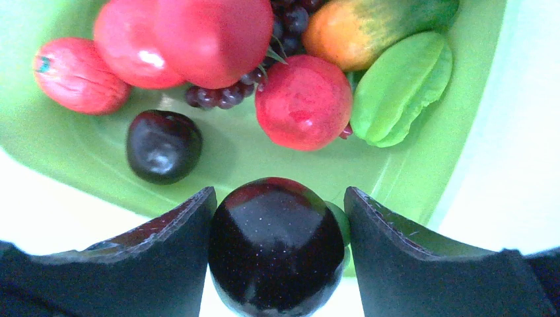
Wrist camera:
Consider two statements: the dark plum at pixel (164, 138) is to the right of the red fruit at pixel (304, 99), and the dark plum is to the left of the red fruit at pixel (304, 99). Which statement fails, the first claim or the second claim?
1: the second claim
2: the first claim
2
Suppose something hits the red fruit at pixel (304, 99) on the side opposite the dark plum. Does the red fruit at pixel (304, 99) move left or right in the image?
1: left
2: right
1
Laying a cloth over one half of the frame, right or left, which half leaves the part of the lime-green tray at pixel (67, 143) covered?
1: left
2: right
1
